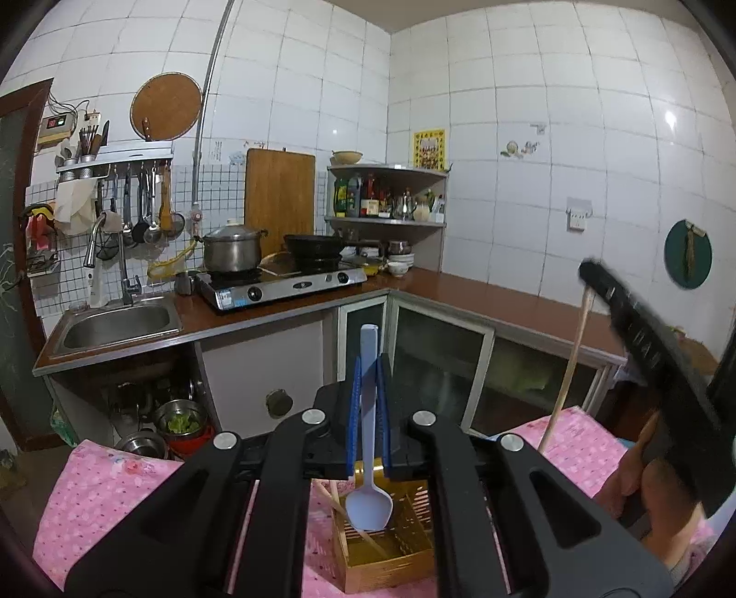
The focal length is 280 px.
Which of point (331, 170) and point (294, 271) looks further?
point (331, 170)

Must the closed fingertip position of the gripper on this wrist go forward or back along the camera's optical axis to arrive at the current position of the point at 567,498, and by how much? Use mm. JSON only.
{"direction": "back", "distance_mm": 93}

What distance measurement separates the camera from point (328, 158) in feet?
5.309

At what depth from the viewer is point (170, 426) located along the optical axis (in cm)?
84.8

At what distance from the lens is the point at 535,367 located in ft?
3.167

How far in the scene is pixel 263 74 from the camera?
1142mm

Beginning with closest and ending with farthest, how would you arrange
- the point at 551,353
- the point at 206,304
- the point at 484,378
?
the point at 551,353
the point at 206,304
the point at 484,378

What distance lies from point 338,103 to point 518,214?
130.6 centimetres

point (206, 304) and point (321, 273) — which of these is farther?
point (321, 273)

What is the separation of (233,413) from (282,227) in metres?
0.988

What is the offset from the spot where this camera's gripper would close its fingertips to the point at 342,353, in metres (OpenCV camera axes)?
(-0.114, 0.232, 1.123)

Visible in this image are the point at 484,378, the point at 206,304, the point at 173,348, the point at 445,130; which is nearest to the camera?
the point at 173,348

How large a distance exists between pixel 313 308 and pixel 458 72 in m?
1.743

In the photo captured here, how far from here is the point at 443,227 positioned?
68.37 inches

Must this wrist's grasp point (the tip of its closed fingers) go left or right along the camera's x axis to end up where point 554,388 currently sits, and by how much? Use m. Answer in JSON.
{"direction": "right", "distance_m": 0.737}

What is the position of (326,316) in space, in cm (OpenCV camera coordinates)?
(-17.4, 10.0, 121.2)

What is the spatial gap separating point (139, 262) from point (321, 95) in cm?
139.6

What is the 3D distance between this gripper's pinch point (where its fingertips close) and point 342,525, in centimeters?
17.8

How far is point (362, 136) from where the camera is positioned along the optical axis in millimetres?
1753

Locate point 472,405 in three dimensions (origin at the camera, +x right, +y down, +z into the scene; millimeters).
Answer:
(467, 502, 1140)

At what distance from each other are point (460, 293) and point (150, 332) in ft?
4.357

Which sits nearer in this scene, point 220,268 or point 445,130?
point 220,268

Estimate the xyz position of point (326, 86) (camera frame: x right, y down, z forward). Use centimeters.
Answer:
(-25.8, -131.0, 144.2)

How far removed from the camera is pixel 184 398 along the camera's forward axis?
0.997 metres

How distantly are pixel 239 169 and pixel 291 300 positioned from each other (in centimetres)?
76.0

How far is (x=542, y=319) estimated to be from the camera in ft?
3.337

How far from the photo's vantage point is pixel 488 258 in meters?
1.566
